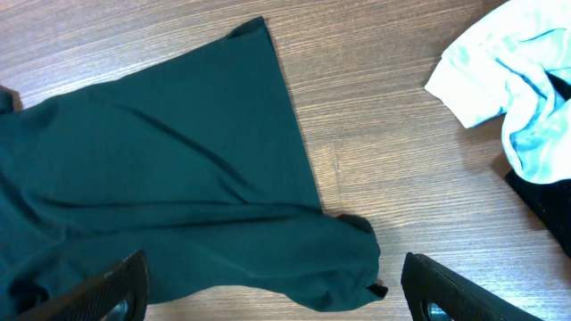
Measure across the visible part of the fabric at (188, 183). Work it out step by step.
Real span ~ 28.6 cm
Opposite edges: (185, 53), (191, 293)
Span in pixels = sqrt((191 - 185)**2 + (293 - 53)**2) = 240 px
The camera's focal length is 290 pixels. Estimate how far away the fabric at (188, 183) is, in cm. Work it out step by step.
Distance from the camera = focal length * real span / span in pixels = 290 * 28.6 / 240 = 34.6 cm
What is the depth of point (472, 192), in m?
0.29
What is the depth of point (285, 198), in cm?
32.3
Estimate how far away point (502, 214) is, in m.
0.29
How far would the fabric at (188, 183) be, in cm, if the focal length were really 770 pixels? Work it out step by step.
Distance from the camera = focal length * real span / span in pixels = 770 * 28.6 / 240 = 91.8 cm
